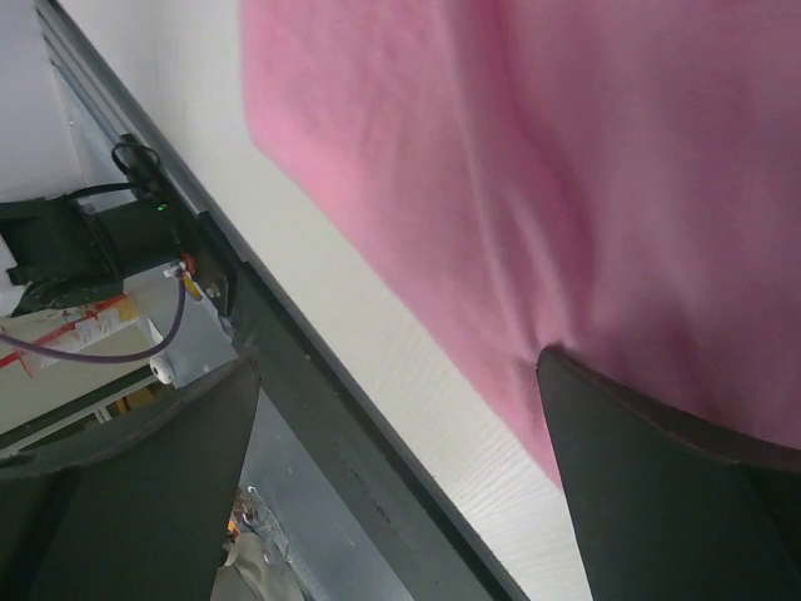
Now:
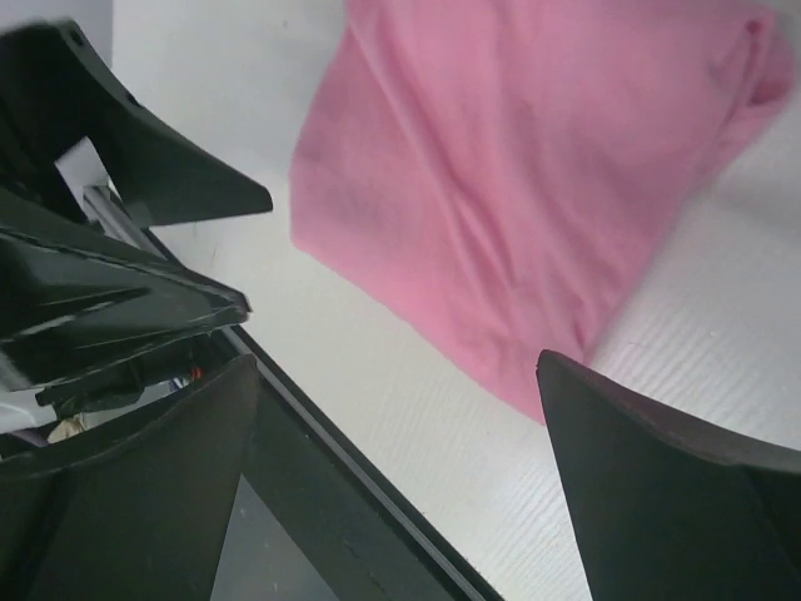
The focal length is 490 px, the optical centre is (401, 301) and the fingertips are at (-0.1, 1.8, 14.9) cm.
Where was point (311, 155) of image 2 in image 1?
[267, 7]
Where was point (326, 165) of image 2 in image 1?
[289, 26]
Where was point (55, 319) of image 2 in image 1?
out of view
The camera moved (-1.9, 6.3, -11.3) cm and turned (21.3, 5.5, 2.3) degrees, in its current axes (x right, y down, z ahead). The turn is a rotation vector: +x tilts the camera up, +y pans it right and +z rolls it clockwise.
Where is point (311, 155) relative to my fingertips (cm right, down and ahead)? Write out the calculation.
Same point in image 1: (267, 7)
Lens distortion: small
With the camera's turn undone = (267, 7) rotated by (-21.3, -5.5, -2.3) degrees = (229, 218)
Parallax in x = 229 − 311 = -82 px
Pixels from centre = 229 − 401 = -172 px
Depth = (focal length × move right − pixels from centre × move ahead) ÷ parallax = (490 × (-1.9) − (-172) × (-11.3)) ÷ (-82) = (-931 − 1943.6) ÷ (-82) = -2874.6 ÷ (-82) = 35.1 cm
Right of the camera = (x − centre x) × depth ÷ focal length = (311 − 401) × 35.1 ÷ 490 = -6.4 cm
Down from the camera = (y − centre y) × depth ÷ focal length = (155 − 301) × 35.1 ÷ 490 = -10.5 cm
Offset = (right, down, depth) − fingertips = (-6.4, -10.5, 35.1) − (-0.1, 1.8, 14.9) = (-6.3, -12.3, 20.2) cm
Between the fingers? no
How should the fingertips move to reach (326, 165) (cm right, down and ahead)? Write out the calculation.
Same point in image 1: (289, 26)
Lens distortion: small
With the camera's turn undone = (289, 26) rotated by (-21.3, -5.5, -2.3) degrees = (248, 233)
Parallax in x = 248 − 326 = -78 px
Pixels from centre = 248 − 401 = -153 px
Depth = (focal length × move right − pixels from centre × move ahead) ÷ parallax = (490 × (-1.9) − (-153) × (-11.3)) ÷ (-78) = (-931 − 1728.9) ÷ (-78) = -2659.9 ÷ (-78) = 34.1 cm
Right of the camera = (x − centre x) × depth ÷ focal length = (326 − 401) × 34.1 ÷ 490 = -5.2 cm
Down from the camera = (y − centre y) × depth ÷ focal length = (165 − 301) × 34.1 ÷ 490 = -9.5 cm
Offset = (right, down, depth) − fingertips = (-5.2, -9.5, 34.1) − (-0.1, 1.8, 14.9) = (-5.1, -11.3, 19.2) cm
Between the fingers? no
